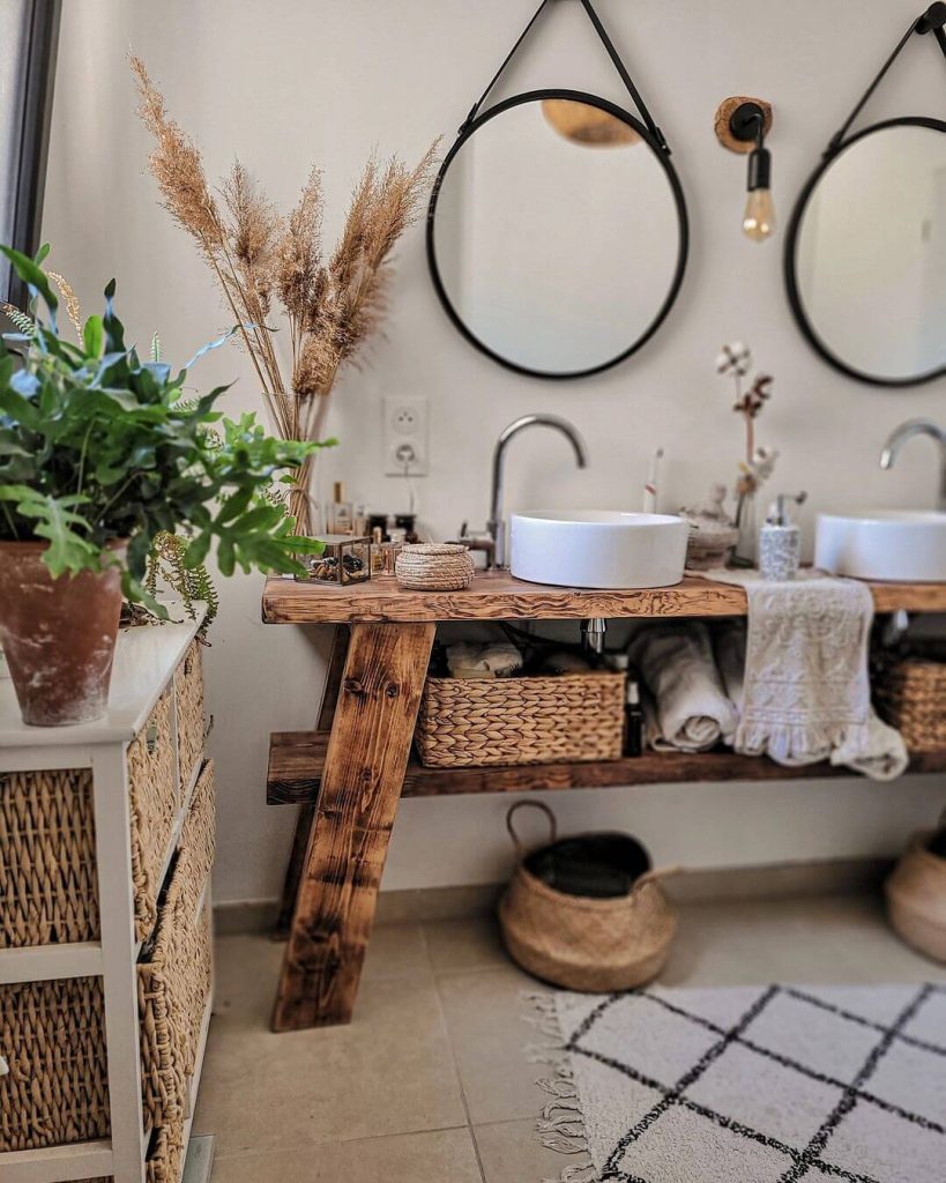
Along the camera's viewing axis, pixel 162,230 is eight feet out.
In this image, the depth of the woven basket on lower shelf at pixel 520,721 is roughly eight feet.
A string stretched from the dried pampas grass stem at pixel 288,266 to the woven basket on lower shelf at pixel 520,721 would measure three feet.
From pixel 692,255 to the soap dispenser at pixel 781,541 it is two feet.
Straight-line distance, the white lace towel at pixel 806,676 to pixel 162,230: five feet.
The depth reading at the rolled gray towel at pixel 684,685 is eight feet.
